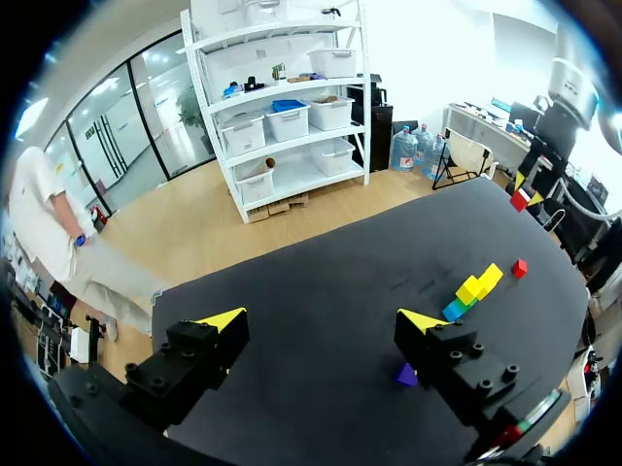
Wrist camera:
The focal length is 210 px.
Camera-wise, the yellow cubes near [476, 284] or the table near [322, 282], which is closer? yellow cubes
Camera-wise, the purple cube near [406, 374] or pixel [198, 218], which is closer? purple cube near [406, 374]
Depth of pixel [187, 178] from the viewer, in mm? 2367
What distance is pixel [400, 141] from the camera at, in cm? 172.8
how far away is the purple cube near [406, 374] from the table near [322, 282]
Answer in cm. 22.4
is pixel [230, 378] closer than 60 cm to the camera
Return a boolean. True
